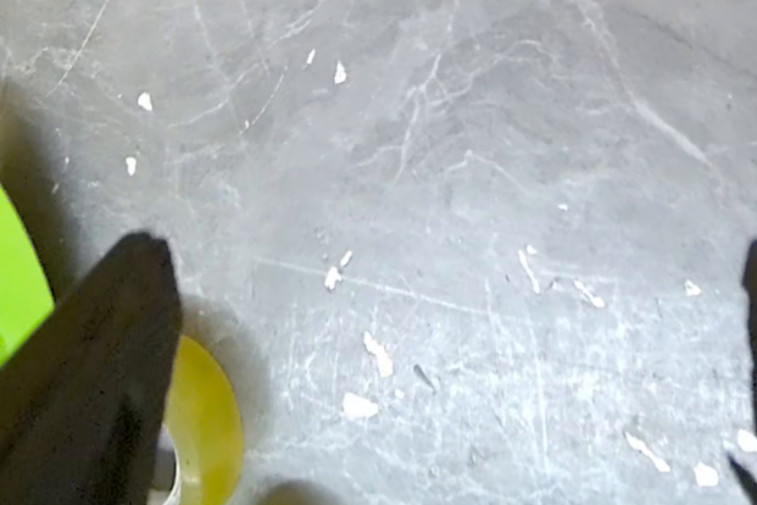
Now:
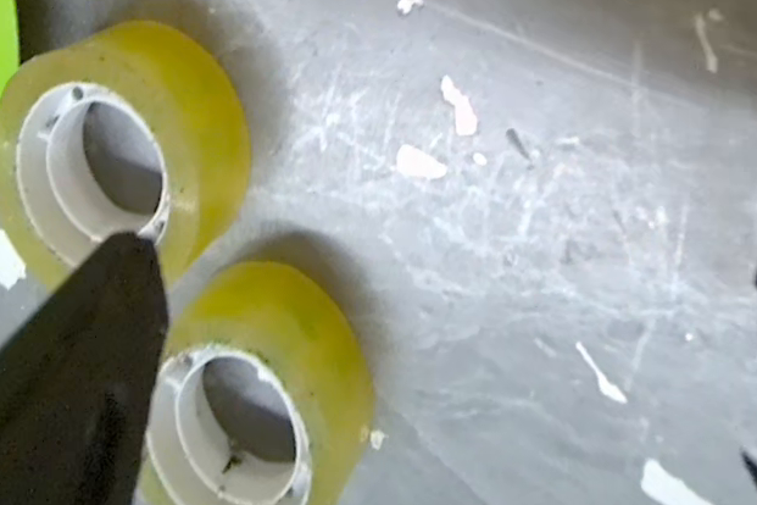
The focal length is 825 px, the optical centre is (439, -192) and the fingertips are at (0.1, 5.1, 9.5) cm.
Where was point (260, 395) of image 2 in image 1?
out of view
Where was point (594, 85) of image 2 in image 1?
[464, 319]
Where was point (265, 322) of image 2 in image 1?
out of view
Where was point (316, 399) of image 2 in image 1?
out of view
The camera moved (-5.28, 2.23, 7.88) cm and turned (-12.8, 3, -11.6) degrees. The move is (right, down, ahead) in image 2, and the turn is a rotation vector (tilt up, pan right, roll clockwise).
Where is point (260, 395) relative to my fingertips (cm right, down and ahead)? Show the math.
In image 1: out of view, so can't triangulate
Depth by eye: about 17.2 cm
Right of the camera: about -3.8 cm
Down from the camera: about 11.4 cm
From the fingertips = (right, down, depth) - fingertips = (-3.8, 11.4, 17.2) - (0.1, 5.1, 9.5) = (-3.9, 6.3, 7.7) cm
Between the fingers? no
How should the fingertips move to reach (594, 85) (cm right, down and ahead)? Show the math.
In image 1: (464, 319)
Lens distortion: small
Without the rotation = (464, 319) rotated by (12.8, -3, 11.6) degrees = (345, 85)
Shift in x = 345 - 594 = -249 px
Pixels from centre = 345 - 439 = -94 px
Depth = (focal length * move right - pixels from centre * move ahead) / shift = (825 * (-5.28) - (-94) * 7.88) / (-249) = (-4356 - (-740.72)) / (-249) = -3615.28 / (-249) = 14.5 cm
Right of the camera: about 2.7 cm
Down from the camera: about 4.5 cm
From the fingertips = (right, down, depth) - fingertips = (2.7, 4.5, 14.5) - (0.1, 5.1, 9.5) = (2.6, -0.6, 5.0) cm
Between the fingers? no
